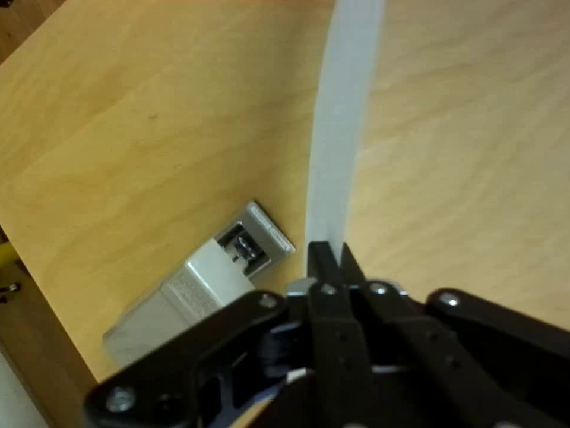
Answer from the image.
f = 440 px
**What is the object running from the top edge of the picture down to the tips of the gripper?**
A long white strip

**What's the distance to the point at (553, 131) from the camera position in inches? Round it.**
7 inches

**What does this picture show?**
A black robotic gripper is over a light wooden surface, with a long white strip at its fingertips and a grey and silver object to the left.

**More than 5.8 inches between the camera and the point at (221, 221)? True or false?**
True

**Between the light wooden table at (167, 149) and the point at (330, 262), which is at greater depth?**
The light wooden table at (167, 149)

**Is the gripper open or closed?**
The gripper looks closed, with its fingertips together.

